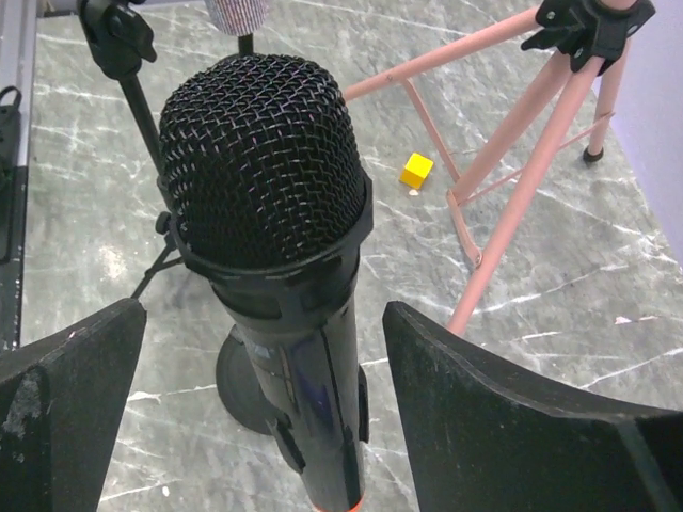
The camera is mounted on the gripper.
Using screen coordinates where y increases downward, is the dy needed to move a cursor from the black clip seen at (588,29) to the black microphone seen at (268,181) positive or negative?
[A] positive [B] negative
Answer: A
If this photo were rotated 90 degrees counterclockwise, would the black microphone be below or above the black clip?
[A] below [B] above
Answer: A
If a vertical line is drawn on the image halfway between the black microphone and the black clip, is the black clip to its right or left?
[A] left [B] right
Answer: B
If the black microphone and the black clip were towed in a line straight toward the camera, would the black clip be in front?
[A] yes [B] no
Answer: B
